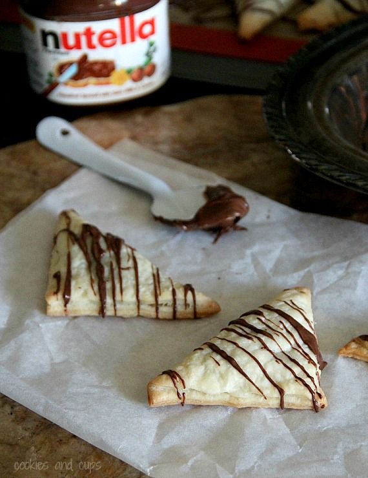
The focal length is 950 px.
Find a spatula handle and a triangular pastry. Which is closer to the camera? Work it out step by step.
Spatula handle: at (93, 155), depth ≈ 64.0 cm
Triangular pastry: at (252, 361), depth ≈ 49.4 cm
Depths: 49.4 < 64.0
Closer: triangular pastry
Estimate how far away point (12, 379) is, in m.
0.502
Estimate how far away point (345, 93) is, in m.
0.616
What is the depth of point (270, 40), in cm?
71.5
